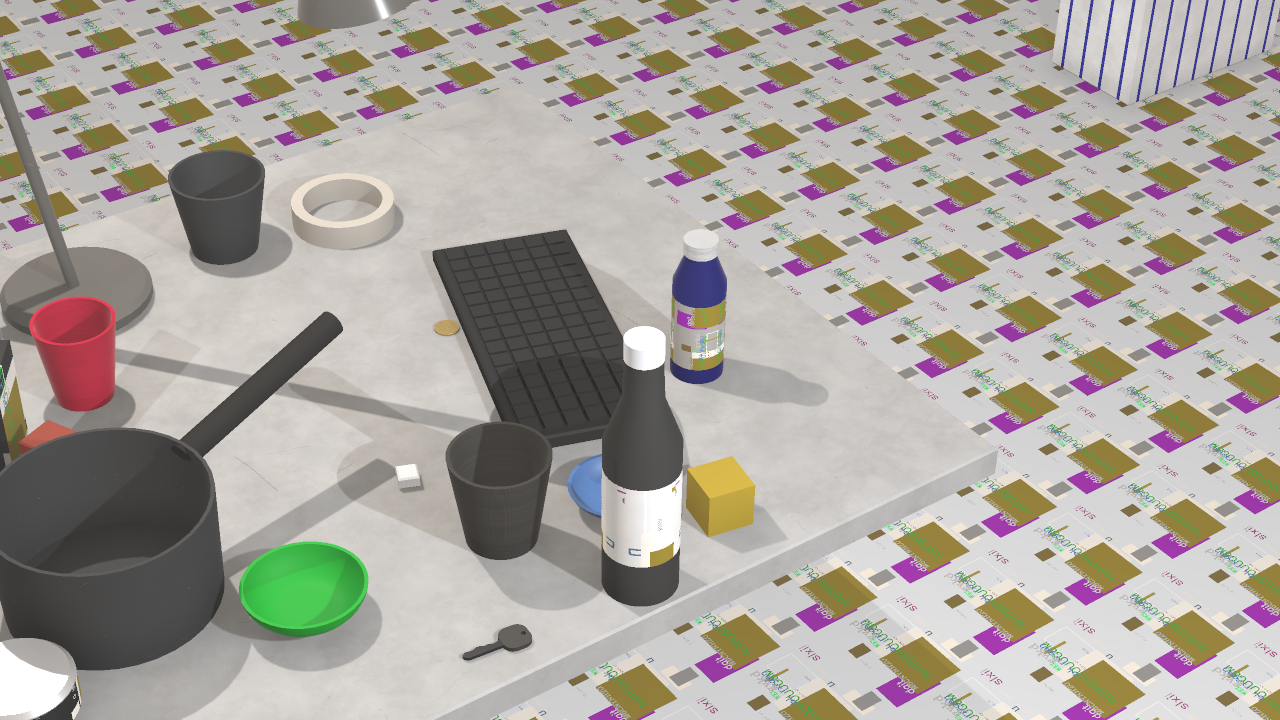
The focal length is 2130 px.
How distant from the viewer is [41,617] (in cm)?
154.0

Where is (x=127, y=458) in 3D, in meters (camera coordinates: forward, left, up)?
(1.656, 0.398, -0.076)

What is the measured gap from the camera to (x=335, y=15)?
1.640 metres

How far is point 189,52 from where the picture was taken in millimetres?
4056

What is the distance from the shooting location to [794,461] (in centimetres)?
177.0

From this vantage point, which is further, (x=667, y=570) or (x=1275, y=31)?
(x=1275, y=31)

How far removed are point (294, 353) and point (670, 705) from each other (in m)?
1.146

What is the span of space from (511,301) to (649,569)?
398 mm

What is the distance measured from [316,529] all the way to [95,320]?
29.5cm

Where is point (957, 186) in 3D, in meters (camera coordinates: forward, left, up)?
(3.706, -0.551, 0.301)

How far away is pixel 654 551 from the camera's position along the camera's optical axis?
5.237 ft

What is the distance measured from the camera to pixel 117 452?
1.653 m

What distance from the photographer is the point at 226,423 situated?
5.403 feet

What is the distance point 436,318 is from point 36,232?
1828mm

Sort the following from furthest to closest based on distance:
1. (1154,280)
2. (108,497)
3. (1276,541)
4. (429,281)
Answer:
1. (1154,280)
2. (1276,541)
3. (429,281)
4. (108,497)

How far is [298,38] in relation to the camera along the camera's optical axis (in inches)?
161.70

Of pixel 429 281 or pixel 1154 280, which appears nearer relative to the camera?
pixel 429 281
